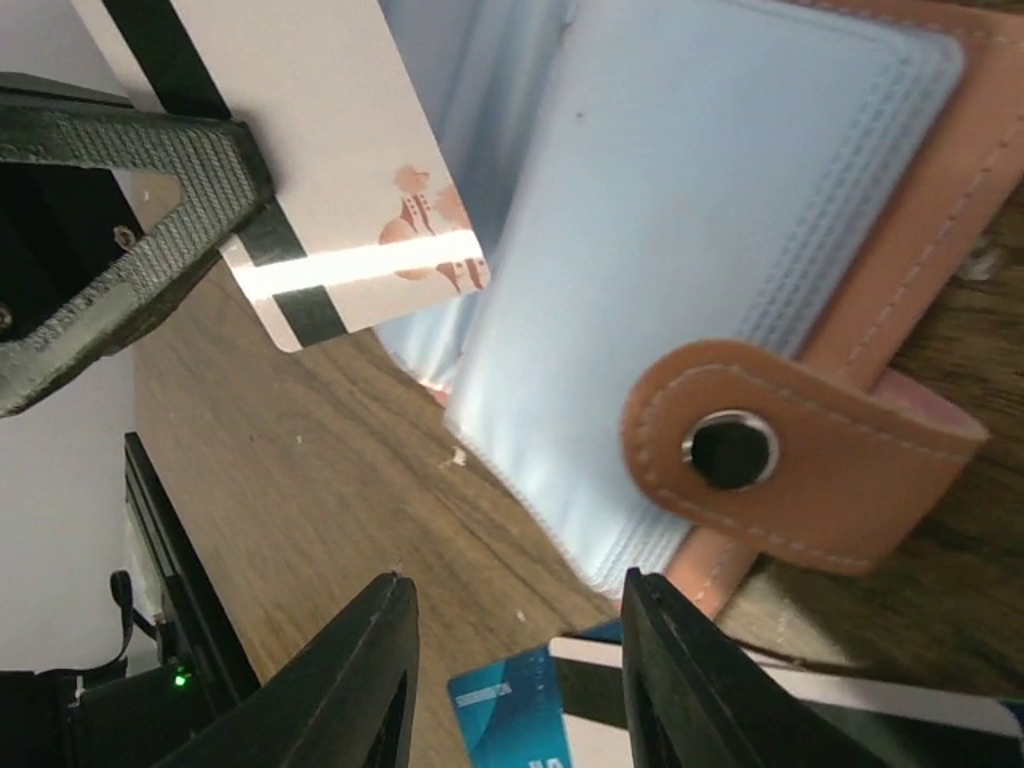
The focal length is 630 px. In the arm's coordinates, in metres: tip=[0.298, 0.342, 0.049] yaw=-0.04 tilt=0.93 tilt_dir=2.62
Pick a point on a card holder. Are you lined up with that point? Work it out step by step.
Card holder: at (724, 144)
Where the gripper would land if lowered vertically: (617, 575)
Offset right in the picture ≈ 0.020 m
Offset up in the picture ≈ 0.069 m
Picture right, in the arm's axes = (cos(yaw), sin(yaw)) = (cos(-0.04), sin(-0.04)) = (0.999, -0.040)
Picture up, in the arm's axes = (-sin(yaw), cos(yaw)) = (0.040, 0.999)
Move = offset right * picture right + offset up * picture up = 0.020 * (0.999, -0.040) + 0.069 * (0.040, 0.999) = (0.023, 0.068) m
Goal = tip + move = (0.298, 0.342) + (0.023, 0.068) = (0.321, 0.410) m
Length of the move = sqrt(0.023^2 + 0.068^2) = 0.072 m
Lined up (within 0.02 m)? 0.072 >= 0.02, so no
